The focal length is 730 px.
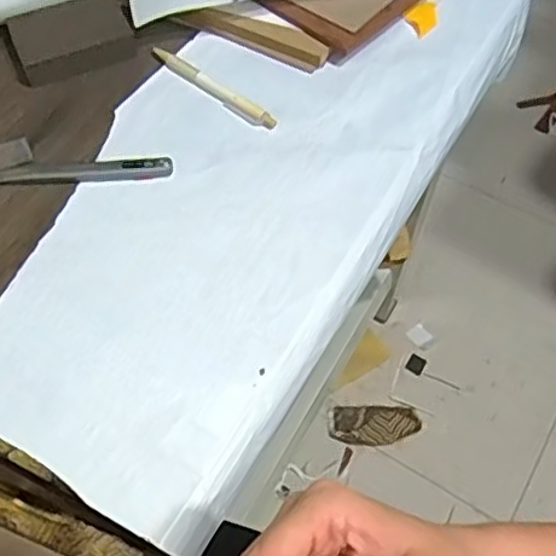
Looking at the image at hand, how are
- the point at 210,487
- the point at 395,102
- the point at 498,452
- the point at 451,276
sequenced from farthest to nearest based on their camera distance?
the point at 451,276
the point at 498,452
the point at 395,102
the point at 210,487

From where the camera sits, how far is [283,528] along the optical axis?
0.30m

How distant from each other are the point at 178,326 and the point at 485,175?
1155 mm

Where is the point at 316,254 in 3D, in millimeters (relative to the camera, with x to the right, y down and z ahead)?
(27, -17, 530)

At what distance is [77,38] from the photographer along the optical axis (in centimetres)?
61.5

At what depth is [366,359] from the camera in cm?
127.4

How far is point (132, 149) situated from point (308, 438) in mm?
742

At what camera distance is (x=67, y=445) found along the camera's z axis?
44.2 centimetres

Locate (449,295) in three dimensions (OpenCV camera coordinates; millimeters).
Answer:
(312, 32, 1349)

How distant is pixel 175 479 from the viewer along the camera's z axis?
433 millimetres

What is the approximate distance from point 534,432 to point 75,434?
3.176ft

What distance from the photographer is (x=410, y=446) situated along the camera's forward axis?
3.922 ft

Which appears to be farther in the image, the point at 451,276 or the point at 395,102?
the point at 451,276

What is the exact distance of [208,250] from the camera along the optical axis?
52.1cm

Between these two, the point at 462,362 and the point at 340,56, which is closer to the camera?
the point at 340,56

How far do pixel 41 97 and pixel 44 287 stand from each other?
0.19 m

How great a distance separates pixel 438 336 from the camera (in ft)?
4.26

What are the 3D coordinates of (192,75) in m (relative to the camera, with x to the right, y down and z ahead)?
(-0.073, -0.174, 0.617)

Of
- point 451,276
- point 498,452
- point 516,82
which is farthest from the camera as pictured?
point 516,82

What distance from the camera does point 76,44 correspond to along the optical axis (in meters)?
0.61

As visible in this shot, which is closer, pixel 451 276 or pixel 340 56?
pixel 340 56

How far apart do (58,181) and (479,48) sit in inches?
15.53

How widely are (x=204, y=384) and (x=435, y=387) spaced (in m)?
0.86
